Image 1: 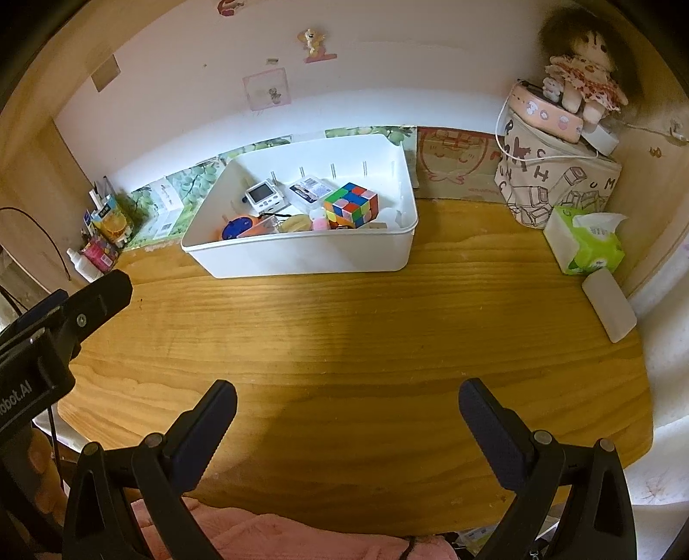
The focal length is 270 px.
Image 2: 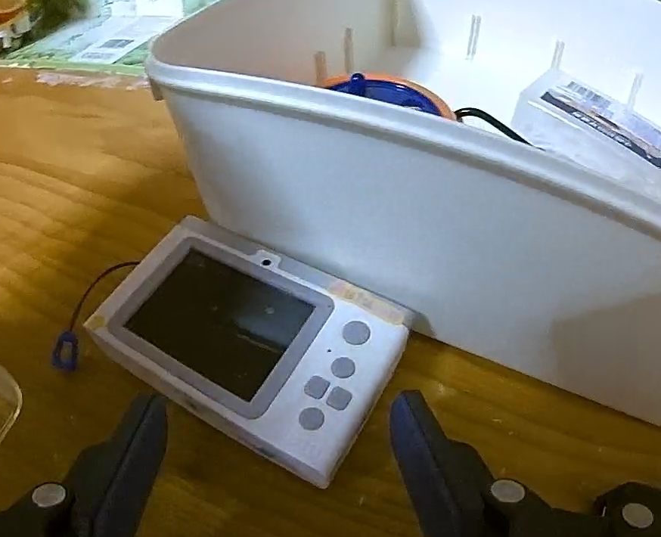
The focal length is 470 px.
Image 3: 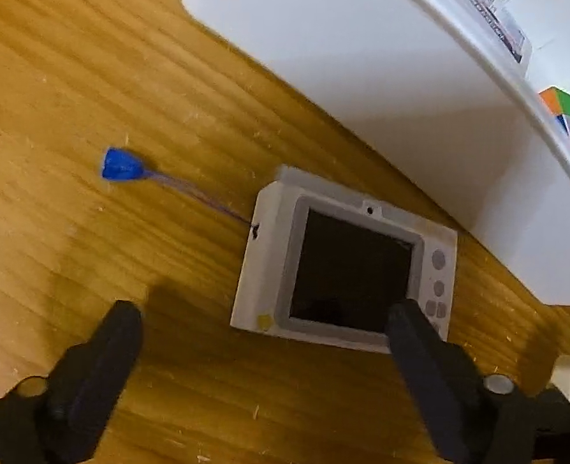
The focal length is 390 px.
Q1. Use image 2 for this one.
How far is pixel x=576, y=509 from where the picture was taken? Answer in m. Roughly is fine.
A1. approximately 0.12 m

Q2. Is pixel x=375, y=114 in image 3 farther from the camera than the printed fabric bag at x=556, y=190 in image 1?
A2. no

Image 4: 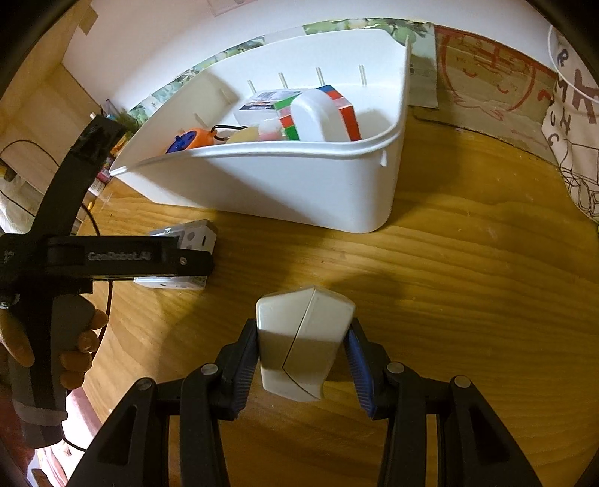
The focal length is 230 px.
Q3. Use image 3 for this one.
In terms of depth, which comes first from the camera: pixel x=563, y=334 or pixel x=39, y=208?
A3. pixel x=39, y=208

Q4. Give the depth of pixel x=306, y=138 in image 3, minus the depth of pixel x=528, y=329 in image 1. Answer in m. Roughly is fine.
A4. -0.11 m

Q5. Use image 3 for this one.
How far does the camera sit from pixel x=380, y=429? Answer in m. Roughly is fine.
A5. approximately 0.16 m

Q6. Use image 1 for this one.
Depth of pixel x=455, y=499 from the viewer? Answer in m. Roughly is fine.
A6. approximately 0.18 m

